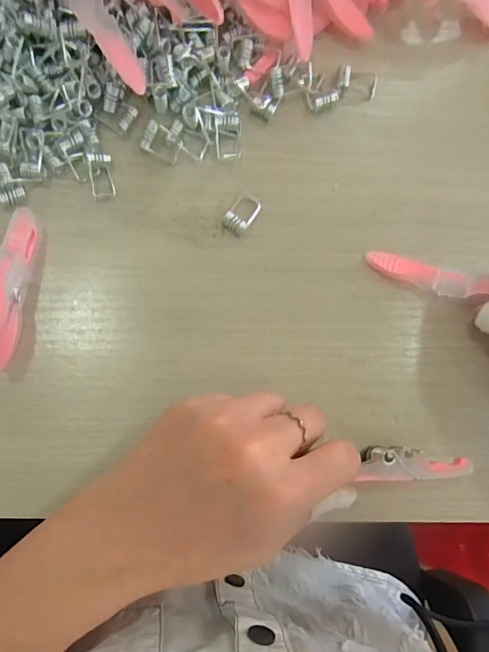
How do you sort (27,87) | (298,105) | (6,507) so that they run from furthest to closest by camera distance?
1. (298,105)
2. (27,87)
3. (6,507)

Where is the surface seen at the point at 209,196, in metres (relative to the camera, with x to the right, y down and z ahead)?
(-0.021, -0.068, 0.276)

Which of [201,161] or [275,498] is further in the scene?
[201,161]

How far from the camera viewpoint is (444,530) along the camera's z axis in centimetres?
59.6

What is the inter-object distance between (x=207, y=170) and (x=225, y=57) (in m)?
0.06

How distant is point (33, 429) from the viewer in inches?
9.13

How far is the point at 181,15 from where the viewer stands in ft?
0.90

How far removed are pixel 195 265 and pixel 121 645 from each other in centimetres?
20.0

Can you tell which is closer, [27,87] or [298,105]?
[27,87]

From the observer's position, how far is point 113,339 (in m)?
0.25

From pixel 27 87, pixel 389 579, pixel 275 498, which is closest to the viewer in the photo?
pixel 275 498

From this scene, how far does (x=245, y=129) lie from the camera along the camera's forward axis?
0.29m

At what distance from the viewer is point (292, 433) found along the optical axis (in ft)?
0.64

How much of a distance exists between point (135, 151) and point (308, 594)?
0.31 metres

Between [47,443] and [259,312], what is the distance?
133 millimetres

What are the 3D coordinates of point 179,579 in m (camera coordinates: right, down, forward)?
(-0.028, 0.108, 0.182)

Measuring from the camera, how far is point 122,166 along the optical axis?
0.896 ft

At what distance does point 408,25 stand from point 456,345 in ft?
0.62

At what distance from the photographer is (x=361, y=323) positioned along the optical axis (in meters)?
0.27

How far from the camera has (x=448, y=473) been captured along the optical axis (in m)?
0.23

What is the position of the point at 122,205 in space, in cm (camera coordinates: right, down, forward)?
(-6.8, -6.3, 26.9)

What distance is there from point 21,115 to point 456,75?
0.25 metres

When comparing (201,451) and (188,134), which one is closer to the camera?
(201,451)
